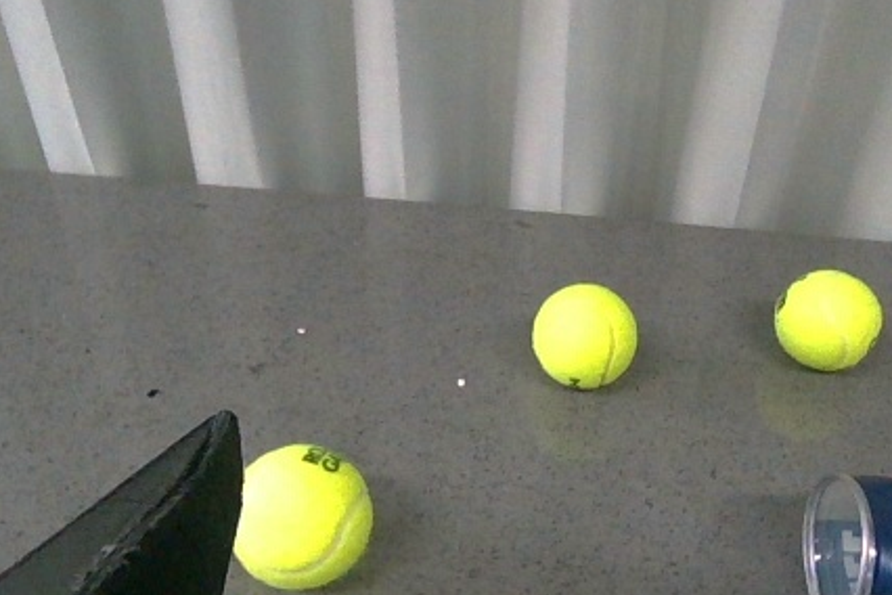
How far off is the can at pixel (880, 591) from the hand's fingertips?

0.325m

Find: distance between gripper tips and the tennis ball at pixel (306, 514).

0.306m

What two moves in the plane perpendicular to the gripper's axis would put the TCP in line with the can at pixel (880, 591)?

right: 0.157m and down: 0.231m

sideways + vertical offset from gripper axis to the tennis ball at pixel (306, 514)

left: 0.096m and down: 0.215m

